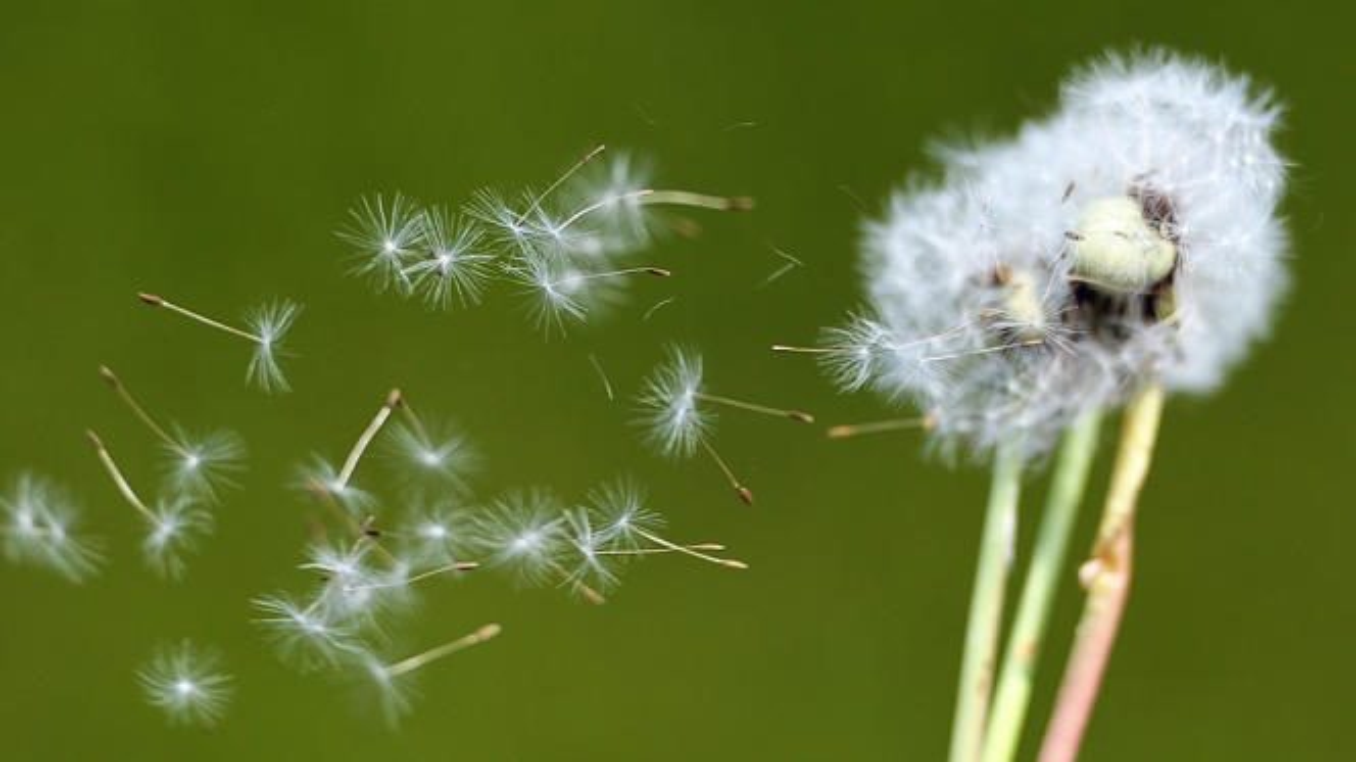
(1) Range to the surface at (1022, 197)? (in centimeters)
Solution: 22.1cm
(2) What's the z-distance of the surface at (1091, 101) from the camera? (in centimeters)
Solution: 22.9cm
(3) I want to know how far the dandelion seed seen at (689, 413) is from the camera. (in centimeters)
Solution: 20.8cm
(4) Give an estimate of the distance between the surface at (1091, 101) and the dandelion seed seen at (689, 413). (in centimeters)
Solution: 5.5cm
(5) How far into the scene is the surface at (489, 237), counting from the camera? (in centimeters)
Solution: 20.1cm
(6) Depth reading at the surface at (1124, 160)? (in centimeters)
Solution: 21.9cm
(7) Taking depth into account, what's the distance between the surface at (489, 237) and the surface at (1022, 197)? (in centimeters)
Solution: 5.3cm
